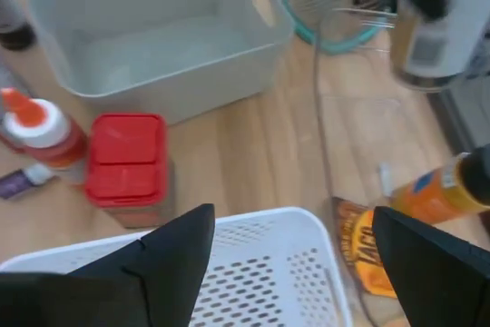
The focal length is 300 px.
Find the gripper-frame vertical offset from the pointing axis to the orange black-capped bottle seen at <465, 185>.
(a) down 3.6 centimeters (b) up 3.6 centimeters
(a) down 3.6 centimeters

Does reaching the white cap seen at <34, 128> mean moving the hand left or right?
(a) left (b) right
(a) left

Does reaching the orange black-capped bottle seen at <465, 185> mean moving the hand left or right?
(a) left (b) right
(b) right

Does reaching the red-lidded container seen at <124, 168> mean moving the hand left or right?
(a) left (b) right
(a) left

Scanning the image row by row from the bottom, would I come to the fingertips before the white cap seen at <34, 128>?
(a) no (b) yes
(b) yes

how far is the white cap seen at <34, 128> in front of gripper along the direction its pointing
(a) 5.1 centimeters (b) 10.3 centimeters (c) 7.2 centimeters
(c) 7.2 centimeters

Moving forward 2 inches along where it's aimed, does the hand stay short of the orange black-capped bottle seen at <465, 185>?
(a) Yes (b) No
(a) Yes

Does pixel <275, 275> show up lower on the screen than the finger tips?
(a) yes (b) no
(a) yes

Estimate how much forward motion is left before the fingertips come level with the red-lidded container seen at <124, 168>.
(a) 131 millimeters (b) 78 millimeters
(b) 78 millimeters

